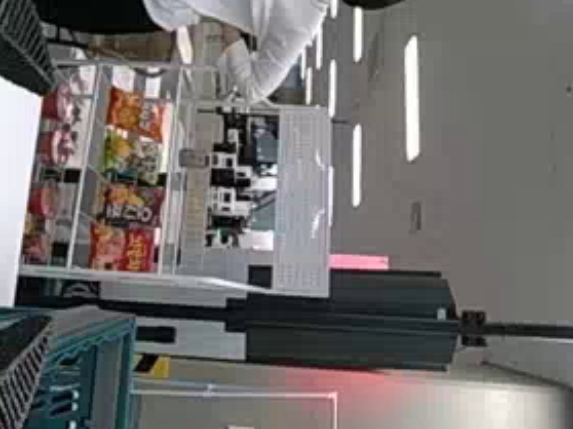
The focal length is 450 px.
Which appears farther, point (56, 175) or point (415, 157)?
point (415, 157)

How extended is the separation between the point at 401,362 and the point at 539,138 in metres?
1.721

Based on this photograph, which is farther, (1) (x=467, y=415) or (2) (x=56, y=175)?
(1) (x=467, y=415)

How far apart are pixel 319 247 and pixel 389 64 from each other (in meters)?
4.493

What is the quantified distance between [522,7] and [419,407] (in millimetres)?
2451

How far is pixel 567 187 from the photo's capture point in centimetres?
240.4

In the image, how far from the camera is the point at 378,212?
5.440m

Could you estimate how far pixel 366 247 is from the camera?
226.46 inches

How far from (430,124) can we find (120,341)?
4.062 meters

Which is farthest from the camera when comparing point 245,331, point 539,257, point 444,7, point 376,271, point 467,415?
point 444,7

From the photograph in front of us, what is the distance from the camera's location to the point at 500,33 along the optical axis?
3142 mm

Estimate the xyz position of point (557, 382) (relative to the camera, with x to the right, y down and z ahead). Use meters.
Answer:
(1.319, 0.828, 2.379)

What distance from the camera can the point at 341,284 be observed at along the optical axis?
1.619 metres

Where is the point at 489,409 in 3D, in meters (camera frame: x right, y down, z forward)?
(0.945, 0.919, 2.240)

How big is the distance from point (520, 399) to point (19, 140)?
2414mm

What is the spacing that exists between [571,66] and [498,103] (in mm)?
665

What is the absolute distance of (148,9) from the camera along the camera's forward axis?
121.0 cm

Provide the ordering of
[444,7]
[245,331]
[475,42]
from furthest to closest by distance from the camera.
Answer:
[444,7]
[475,42]
[245,331]

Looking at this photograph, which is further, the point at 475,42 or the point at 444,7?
the point at 444,7

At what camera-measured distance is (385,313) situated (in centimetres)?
153.5

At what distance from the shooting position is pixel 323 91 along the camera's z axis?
26.673 ft

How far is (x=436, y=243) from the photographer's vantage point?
12.575ft

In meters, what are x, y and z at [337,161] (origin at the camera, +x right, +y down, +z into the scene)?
(0.763, -0.828, 7.007)
